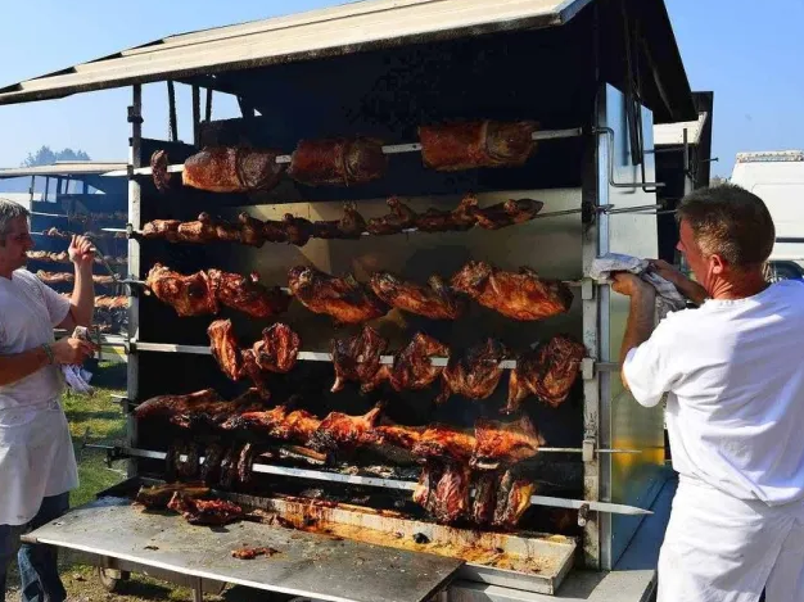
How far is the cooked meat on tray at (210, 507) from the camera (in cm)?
408.6
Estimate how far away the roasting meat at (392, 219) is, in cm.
415.6
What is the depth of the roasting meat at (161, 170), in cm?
457.4
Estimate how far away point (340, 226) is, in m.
4.344
